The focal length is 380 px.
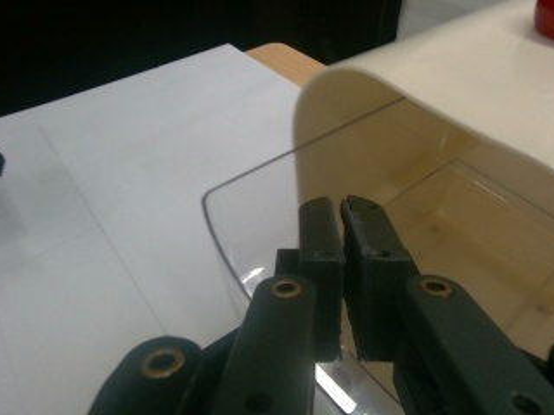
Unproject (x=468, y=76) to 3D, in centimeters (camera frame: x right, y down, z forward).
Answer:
(5.4, -3.7, 10.1)

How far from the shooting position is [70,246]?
33.6cm

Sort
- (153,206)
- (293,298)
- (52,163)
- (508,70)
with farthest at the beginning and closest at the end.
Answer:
(52,163), (153,206), (508,70), (293,298)

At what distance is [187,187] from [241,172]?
0.184 ft

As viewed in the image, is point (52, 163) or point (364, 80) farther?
point (52, 163)

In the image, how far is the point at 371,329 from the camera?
0.248 ft

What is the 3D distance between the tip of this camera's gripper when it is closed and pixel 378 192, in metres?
0.12

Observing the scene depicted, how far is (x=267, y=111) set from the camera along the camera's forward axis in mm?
468

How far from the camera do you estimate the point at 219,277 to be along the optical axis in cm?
30.8

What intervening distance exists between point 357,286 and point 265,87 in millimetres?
464

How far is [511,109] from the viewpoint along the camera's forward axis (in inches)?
3.55

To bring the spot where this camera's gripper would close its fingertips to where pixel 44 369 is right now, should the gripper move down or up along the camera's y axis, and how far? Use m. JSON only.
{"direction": "down", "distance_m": 0.103}

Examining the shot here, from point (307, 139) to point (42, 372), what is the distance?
24.4cm

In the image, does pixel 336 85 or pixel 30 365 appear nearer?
pixel 336 85

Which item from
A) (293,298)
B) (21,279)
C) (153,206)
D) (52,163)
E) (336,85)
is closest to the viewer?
(293,298)

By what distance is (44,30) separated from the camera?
32.42 inches

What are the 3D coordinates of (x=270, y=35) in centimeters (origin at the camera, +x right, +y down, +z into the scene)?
(-1.8, -56.7, 123.9)

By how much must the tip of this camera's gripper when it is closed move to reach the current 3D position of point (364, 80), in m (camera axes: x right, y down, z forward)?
(0.017, -0.056, 0.032)

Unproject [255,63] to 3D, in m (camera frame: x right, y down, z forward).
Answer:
(-0.031, -0.211, 0.552)

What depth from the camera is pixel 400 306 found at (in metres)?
0.07

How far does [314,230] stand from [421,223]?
0.24m

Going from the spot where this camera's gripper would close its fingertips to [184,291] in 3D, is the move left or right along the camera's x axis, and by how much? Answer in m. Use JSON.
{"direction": "left", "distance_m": 0.089}

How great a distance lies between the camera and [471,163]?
256 millimetres

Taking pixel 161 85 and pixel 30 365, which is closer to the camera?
pixel 30 365

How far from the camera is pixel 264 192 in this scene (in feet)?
0.53

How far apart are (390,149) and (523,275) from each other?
0.16 meters

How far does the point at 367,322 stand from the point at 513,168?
21.6cm
